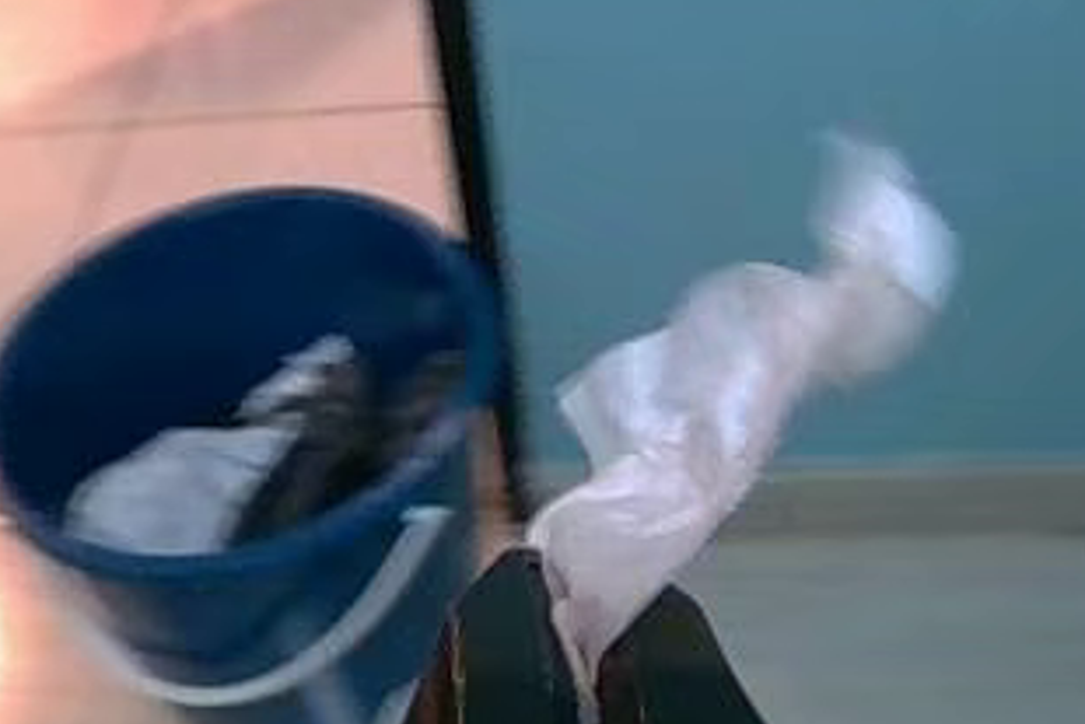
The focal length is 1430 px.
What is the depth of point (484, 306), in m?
0.767
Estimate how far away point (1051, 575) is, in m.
0.905
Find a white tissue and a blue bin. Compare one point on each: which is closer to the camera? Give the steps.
White tissue: at (677, 417), depth: about 10.1 cm
Blue bin: at (281, 638), depth: about 72.3 cm
Comparison: 10.1 < 72.3
Answer: white tissue
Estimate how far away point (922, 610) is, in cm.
90.1
